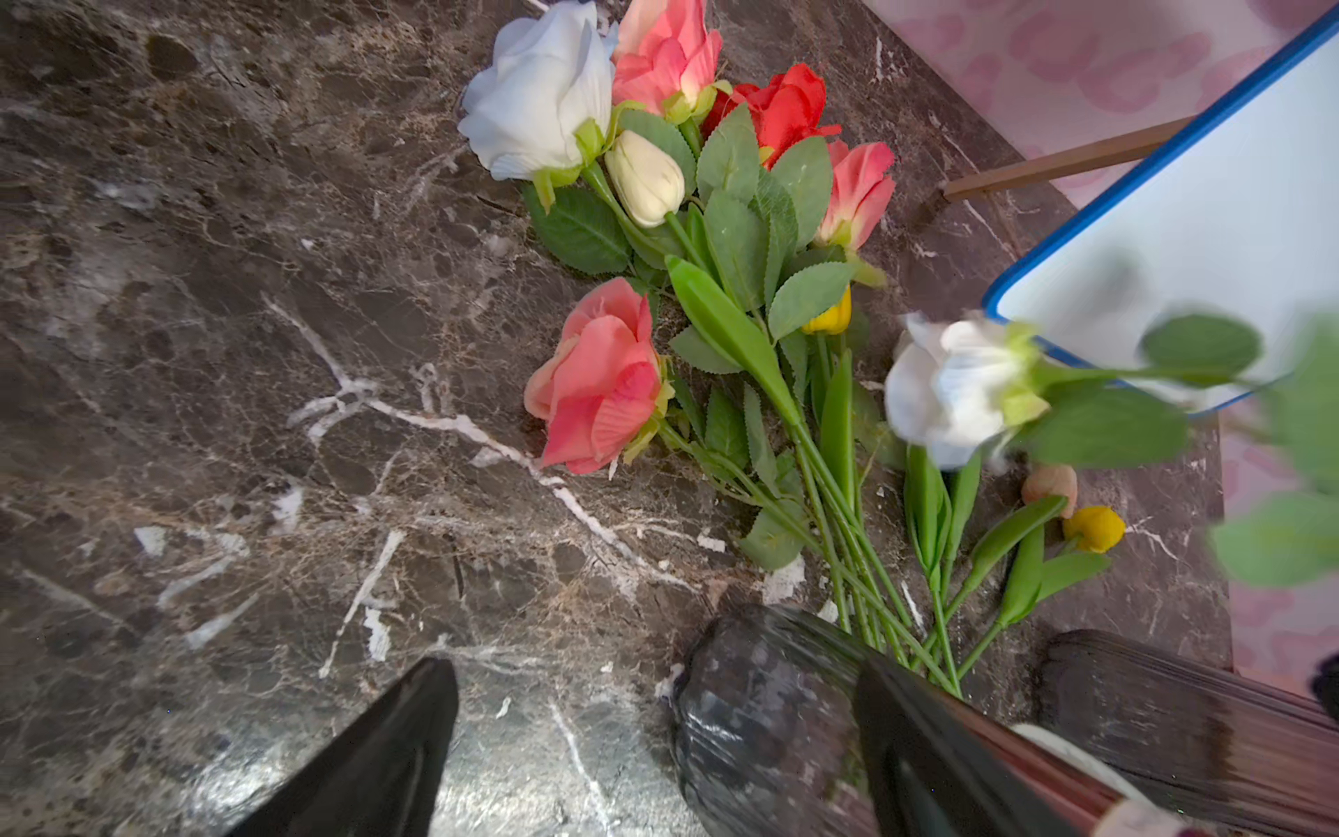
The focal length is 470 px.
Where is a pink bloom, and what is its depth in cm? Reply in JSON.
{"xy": [593, 390], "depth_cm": 19.2}
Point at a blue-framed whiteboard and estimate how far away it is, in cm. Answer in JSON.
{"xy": [1211, 231], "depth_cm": 20.1}
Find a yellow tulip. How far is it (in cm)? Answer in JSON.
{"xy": [1095, 524], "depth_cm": 38.8}
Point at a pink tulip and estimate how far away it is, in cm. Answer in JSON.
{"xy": [862, 184], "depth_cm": 26.9}
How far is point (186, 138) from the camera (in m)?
0.183
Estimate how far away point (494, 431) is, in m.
0.218
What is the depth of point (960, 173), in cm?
41.5
